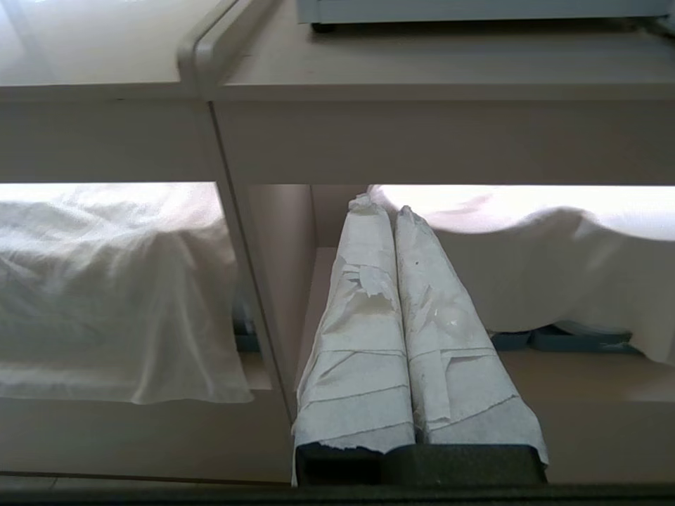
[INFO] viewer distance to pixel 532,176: 0.43 meters
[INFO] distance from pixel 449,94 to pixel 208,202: 0.47 meters
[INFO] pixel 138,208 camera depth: 0.74 meters
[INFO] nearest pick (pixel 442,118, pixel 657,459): Pixel 442,118
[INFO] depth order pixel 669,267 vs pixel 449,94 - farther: Pixel 669,267
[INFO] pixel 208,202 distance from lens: 0.74 meters
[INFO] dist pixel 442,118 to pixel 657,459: 0.81 meters
